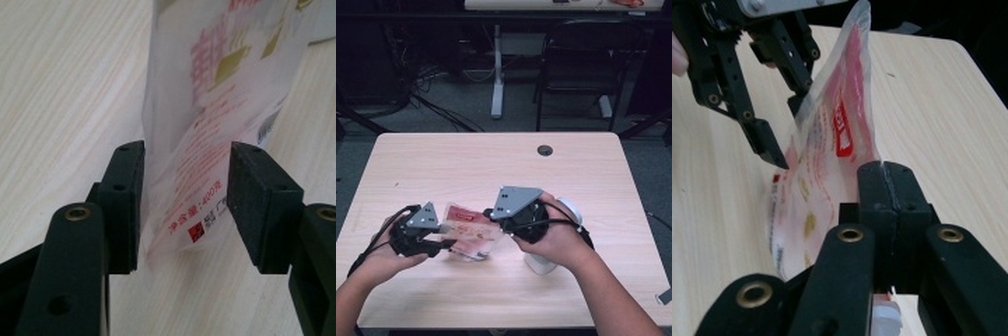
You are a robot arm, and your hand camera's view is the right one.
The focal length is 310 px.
The real-world distance between the spot at x=898, y=277 and the spot at x=902, y=179 is approximately 2.9cm.
The spot at x=849, y=248 sits 6.7cm from the camera.
Comparing the spot at x=674, y=202 with the spot at x=898, y=277, the nearer to the camera is the spot at x=898, y=277.
The spot at x=679, y=270 sits 25.7cm from the camera.
From the look of it, the spot at x=776, y=87 is 39.7cm from the camera.
The distance from the camera to the spot at x=902, y=179 comes out to 9.4cm.
The z-distance from the camera to the spot at x=931, y=135 is 43.6cm.
Taking depth into account, the spot at x=931, y=135 and the spot at x=849, y=248 are 39.7cm apart.
